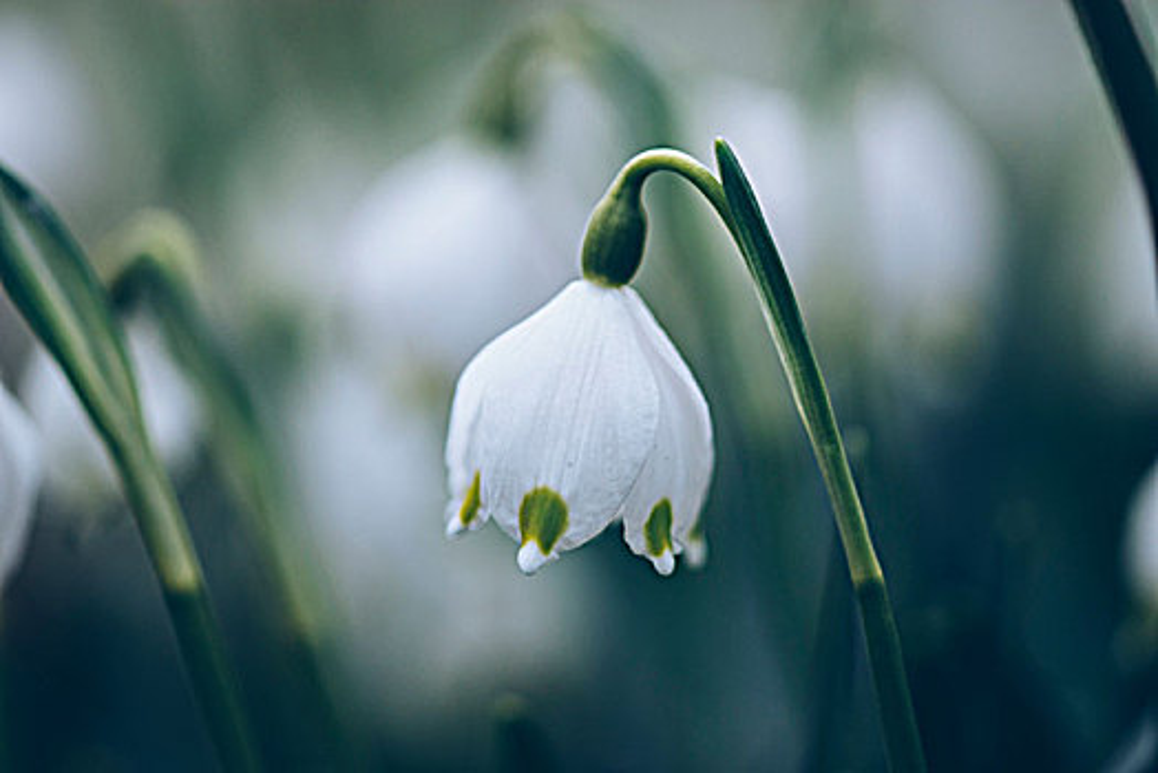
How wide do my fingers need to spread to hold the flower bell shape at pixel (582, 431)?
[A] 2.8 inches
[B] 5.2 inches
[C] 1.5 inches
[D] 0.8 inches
[D] 0.8 inches
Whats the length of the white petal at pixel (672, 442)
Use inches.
0.8 inches
